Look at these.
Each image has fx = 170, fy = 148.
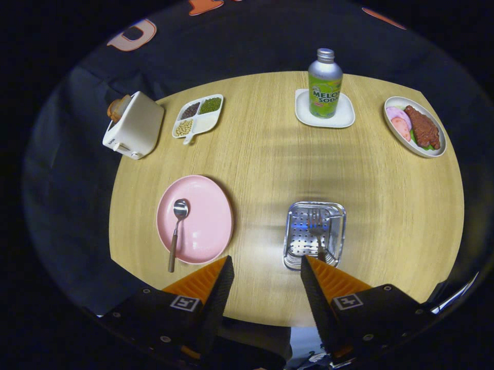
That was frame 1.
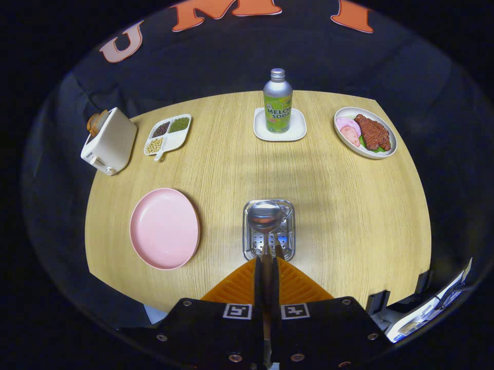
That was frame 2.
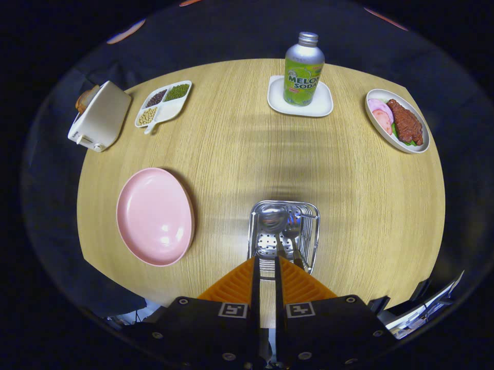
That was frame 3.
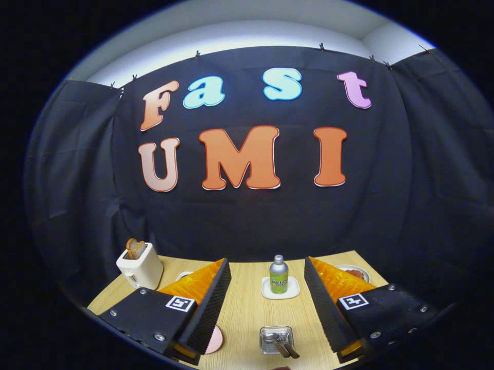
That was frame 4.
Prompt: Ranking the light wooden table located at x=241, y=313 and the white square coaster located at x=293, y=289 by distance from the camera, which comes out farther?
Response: The white square coaster

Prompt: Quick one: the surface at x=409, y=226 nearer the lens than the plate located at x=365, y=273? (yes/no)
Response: No

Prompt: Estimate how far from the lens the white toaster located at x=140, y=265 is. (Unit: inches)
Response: ~17.3 in

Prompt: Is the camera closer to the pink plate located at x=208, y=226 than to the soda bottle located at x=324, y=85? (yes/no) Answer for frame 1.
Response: No

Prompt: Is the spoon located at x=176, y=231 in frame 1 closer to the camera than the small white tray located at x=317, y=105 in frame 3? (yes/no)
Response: No

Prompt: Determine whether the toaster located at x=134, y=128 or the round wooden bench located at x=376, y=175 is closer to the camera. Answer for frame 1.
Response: The round wooden bench

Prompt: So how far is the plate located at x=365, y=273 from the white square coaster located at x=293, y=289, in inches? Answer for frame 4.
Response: ~10.9 in

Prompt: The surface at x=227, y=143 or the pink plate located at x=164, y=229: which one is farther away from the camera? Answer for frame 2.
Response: The surface at x=227, y=143

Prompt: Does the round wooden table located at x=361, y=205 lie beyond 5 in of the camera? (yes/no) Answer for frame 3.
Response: Yes

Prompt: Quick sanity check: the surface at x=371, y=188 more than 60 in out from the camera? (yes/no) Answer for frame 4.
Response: No

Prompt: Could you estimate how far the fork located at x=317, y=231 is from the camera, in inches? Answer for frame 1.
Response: ~9.8 in

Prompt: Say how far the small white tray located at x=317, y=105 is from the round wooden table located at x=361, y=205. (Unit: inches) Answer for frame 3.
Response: ~9.4 in

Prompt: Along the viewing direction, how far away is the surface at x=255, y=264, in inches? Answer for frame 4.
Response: ~26.7 in

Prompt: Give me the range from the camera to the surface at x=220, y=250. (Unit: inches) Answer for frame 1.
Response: ~11.5 in

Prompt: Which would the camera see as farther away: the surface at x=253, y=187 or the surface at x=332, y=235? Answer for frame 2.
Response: The surface at x=253, y=187

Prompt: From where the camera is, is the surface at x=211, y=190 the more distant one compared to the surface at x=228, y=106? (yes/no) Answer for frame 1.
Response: No

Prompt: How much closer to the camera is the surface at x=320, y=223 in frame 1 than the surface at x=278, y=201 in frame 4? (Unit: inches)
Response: 19.1 in

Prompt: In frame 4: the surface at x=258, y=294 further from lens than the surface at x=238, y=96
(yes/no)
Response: No

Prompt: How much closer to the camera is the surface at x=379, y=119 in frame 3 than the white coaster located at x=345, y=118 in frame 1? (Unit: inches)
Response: 2.1 in

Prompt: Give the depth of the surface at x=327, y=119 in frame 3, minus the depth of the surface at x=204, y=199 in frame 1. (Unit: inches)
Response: -2.7 in

